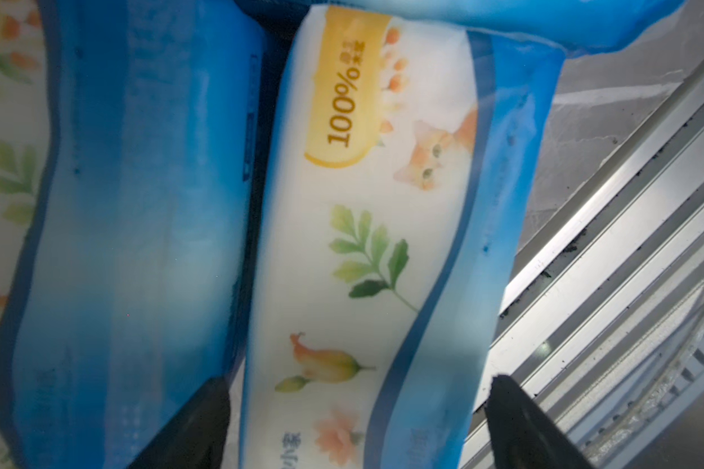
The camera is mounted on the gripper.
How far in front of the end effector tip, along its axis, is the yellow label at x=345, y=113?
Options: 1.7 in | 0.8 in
0.8 in

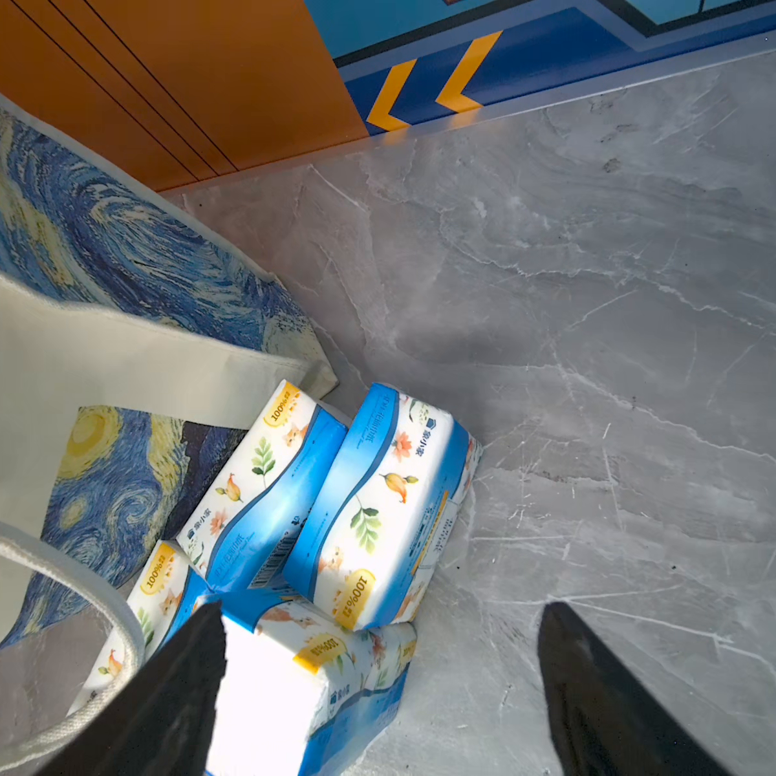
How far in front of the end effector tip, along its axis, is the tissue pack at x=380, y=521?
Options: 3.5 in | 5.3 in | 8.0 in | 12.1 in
5.3 in

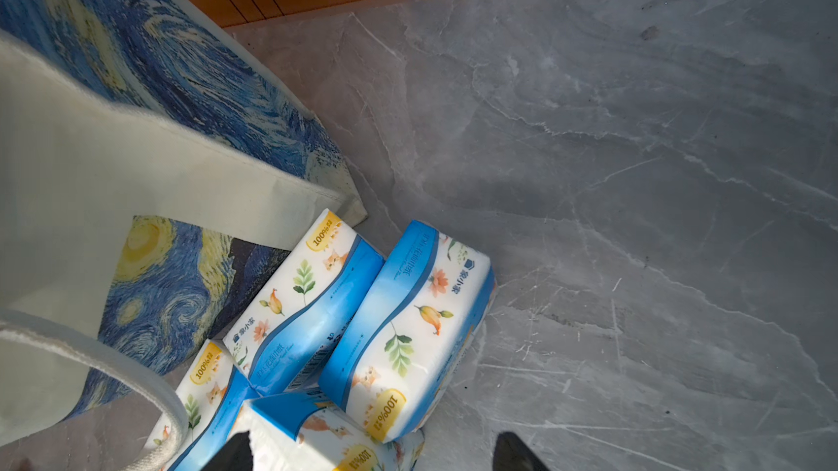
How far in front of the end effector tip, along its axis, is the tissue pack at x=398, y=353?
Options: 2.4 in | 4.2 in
4.2 in

